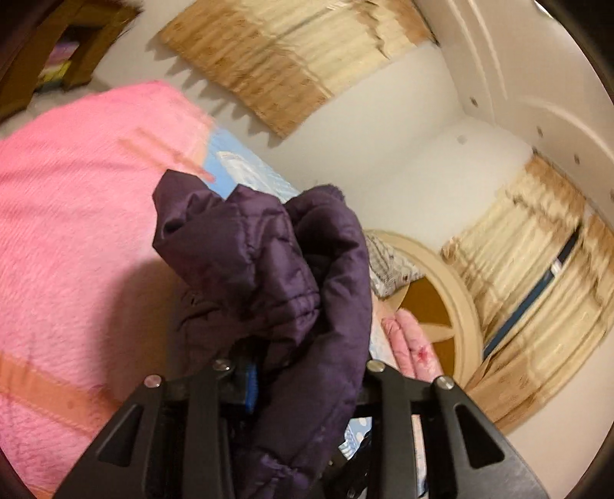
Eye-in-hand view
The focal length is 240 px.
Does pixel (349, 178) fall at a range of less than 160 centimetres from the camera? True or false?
False
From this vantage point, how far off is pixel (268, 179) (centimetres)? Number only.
104.3
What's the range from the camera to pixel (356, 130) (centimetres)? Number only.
204.6
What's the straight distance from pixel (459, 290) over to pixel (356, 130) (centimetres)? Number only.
176.0
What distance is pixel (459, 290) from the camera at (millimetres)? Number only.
1311
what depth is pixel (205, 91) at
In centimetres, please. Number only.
141.4
